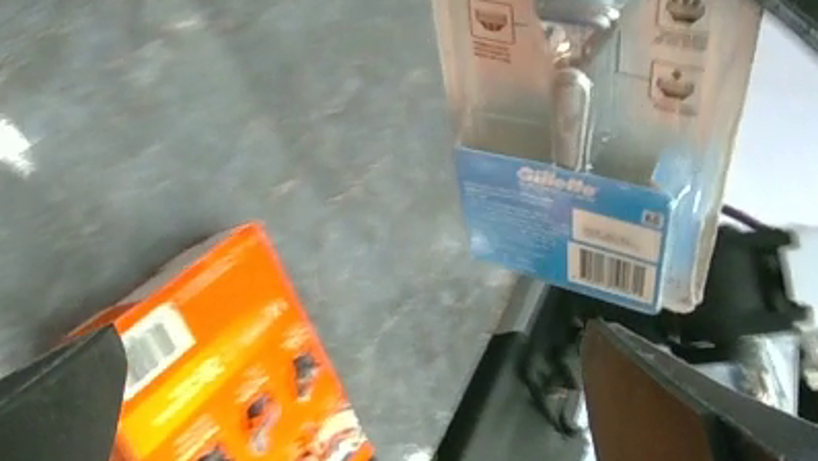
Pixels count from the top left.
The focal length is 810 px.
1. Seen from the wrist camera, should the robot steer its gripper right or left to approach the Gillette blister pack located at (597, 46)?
Right
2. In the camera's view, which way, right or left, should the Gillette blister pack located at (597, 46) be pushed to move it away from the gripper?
Right
